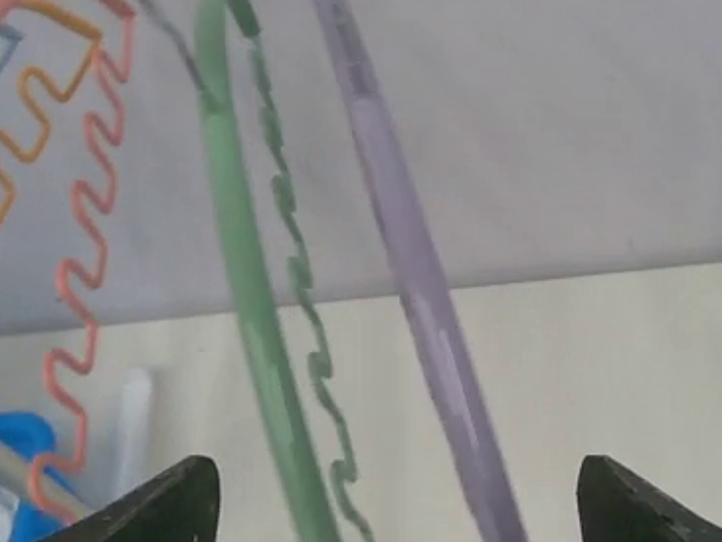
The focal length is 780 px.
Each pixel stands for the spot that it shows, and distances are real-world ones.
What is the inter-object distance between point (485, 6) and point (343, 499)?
41.3cm

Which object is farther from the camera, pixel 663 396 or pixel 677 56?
pixel 663 396

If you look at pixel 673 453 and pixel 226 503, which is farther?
pixel 226 503

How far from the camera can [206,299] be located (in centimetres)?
83.3

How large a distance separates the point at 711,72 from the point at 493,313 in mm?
291

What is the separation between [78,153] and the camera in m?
0.689

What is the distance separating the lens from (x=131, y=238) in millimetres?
769

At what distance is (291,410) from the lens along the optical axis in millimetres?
213

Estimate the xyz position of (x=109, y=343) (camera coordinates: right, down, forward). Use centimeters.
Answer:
(-26.8, 7.9, 84.5)

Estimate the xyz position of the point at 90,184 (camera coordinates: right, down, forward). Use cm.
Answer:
(-23.9, -7.4, 71.5)

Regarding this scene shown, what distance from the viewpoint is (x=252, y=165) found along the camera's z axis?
69.3cm

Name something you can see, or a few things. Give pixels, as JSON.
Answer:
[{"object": "lavender hanger", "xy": [467, 412]}, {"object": "green hanger", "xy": [279, 430]}]

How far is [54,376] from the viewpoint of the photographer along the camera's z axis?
31.96 inches

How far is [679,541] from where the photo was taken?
3.63 inches

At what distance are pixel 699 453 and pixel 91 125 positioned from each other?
1.871 feet

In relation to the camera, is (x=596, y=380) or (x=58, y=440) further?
(x=58, y=440)

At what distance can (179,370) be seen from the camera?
0.801 metres

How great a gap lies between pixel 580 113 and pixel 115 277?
484mm
